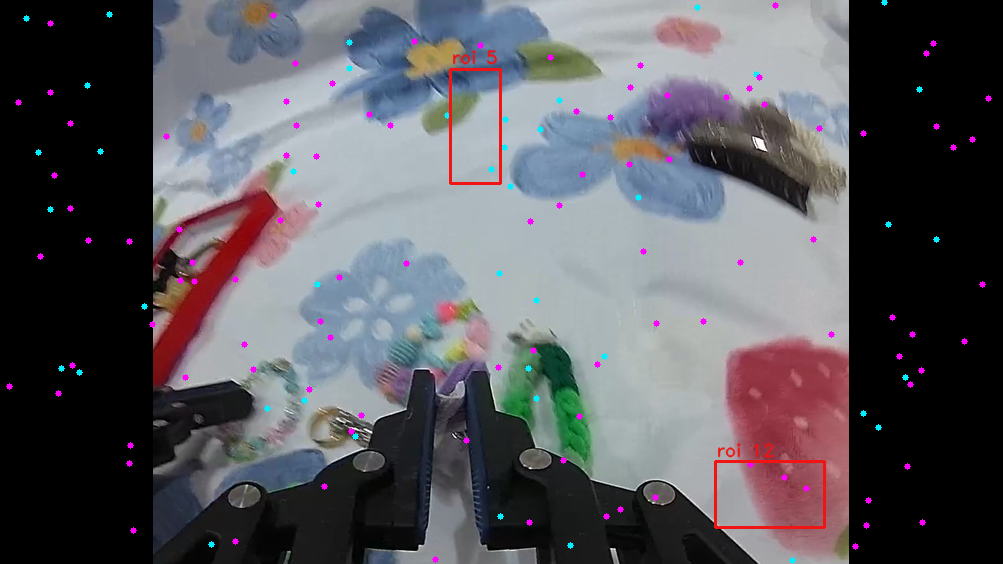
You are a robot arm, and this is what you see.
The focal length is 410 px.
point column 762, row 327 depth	16.0 cm
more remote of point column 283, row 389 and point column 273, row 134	point column 273, row 134
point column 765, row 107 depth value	21.0 cm
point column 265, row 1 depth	41.7 cm
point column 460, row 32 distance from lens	45.3 cm
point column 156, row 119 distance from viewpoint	51.0 cm
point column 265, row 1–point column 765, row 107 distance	62.9 cm
